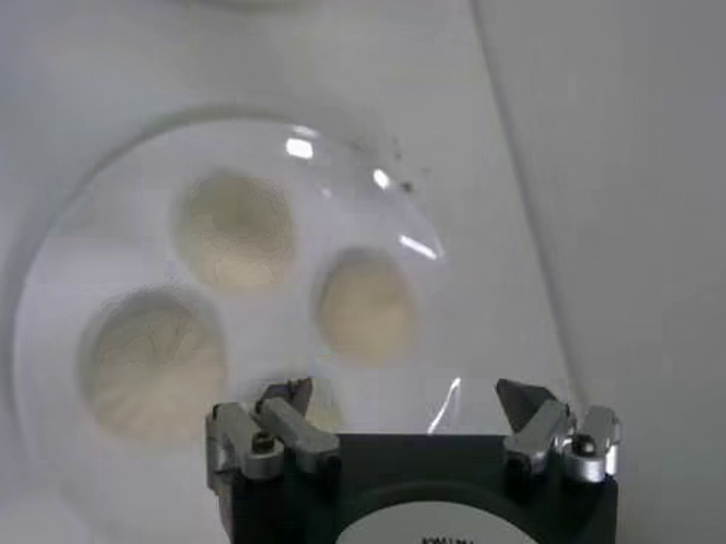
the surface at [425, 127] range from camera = 429 mm
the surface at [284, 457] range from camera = 153 mm
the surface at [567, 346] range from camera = 462 mm
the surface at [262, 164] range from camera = 352 mm
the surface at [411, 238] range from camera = 402 mm
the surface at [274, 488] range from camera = 142 mm
